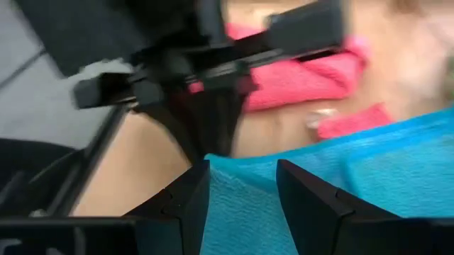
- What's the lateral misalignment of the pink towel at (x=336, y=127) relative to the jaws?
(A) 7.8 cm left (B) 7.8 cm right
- (B) 7.8 cm right
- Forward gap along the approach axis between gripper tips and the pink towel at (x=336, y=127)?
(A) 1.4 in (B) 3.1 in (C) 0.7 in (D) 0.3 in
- (B) 3.1 in
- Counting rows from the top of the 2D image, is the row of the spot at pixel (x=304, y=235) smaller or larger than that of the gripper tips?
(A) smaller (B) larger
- (B) larger
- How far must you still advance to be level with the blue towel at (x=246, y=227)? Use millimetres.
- 15 mm.
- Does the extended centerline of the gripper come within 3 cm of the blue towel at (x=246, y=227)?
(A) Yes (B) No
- (B) No
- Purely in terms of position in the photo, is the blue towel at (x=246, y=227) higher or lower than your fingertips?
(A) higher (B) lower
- (B) lower
